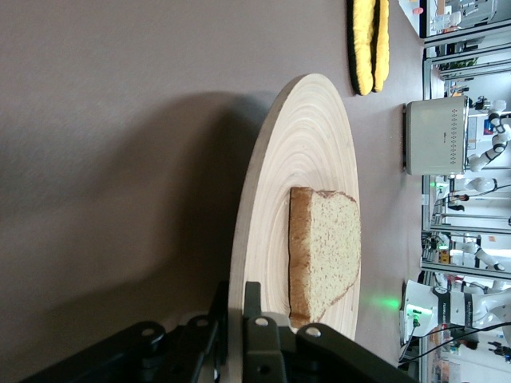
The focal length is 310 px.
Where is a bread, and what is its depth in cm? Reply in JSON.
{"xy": [323, 217], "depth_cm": 26.9}
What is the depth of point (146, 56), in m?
0.169
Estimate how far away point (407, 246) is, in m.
1.185
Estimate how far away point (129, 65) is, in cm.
16.0
